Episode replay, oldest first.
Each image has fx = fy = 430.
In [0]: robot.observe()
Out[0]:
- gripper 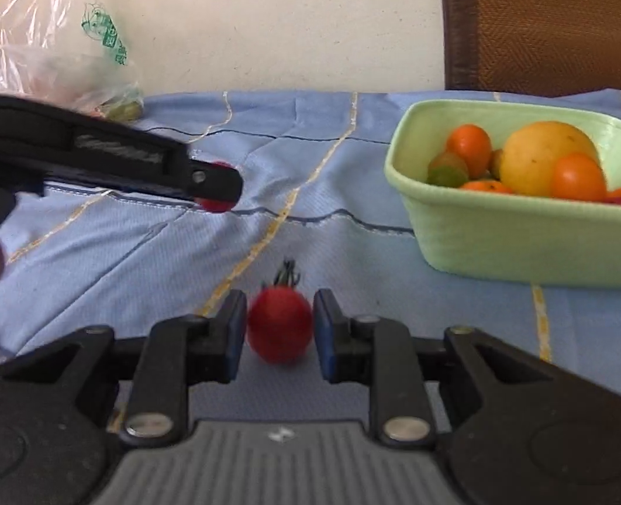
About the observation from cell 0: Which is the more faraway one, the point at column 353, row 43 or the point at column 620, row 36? the point at column 353, row 43
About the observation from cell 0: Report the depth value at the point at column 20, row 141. approximately 10.3 cm
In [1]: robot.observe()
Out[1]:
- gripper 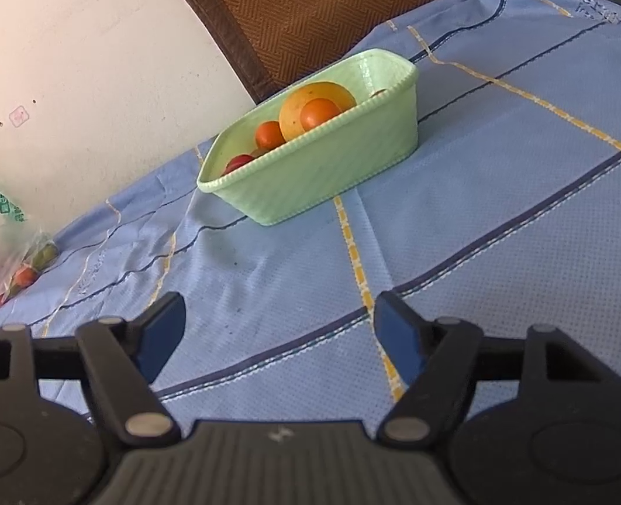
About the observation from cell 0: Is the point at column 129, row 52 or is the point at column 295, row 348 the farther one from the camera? the point at column 129, row 52
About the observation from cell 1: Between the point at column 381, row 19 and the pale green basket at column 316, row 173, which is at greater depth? the point at column 381, row 19
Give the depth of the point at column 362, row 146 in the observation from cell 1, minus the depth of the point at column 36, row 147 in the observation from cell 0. 16.6 cm
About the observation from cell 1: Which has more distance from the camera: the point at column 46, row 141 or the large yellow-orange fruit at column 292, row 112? the point at column 46, row 141
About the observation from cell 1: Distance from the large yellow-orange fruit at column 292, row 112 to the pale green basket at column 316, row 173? approximately 6.5 cm
